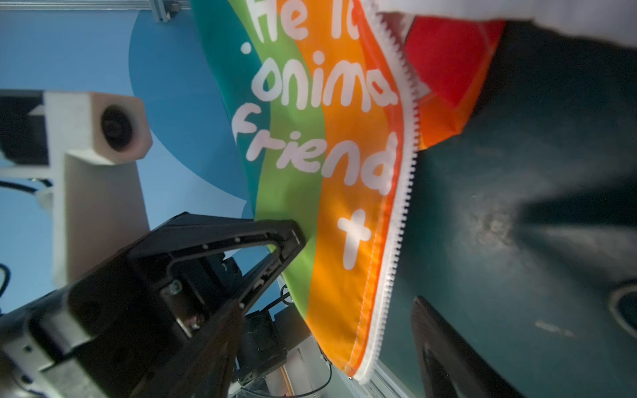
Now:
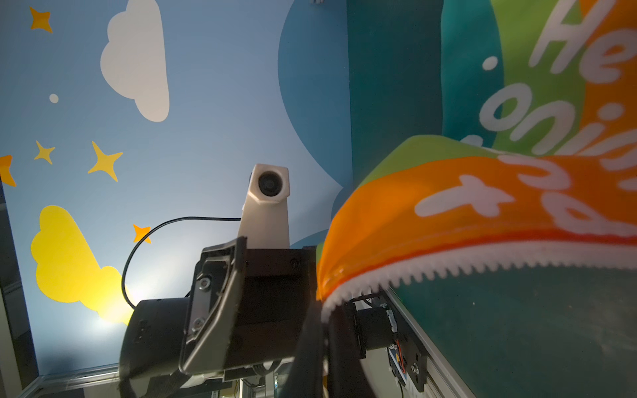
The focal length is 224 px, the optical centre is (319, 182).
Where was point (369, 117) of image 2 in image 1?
hidden
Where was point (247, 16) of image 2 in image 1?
[76, 40]
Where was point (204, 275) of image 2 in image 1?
moved
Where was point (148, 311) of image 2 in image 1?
moved
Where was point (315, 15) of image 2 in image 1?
[167, 34]
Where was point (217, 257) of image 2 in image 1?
moved
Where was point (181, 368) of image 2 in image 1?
moved
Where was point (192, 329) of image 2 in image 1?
moved
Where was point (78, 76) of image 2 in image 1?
out of view
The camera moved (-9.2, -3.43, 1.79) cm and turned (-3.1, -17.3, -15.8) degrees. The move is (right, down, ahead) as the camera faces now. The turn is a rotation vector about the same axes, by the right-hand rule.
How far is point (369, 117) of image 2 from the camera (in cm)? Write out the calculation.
In image 1: hidden, so can't triangulate
Depth ≈ 50.4 cm
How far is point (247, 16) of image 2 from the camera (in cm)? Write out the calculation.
In image 1: (76, 40)
Lens distortion: small, but non-square pixels can throw off triangulation
Depth ≈ 64.2 cm
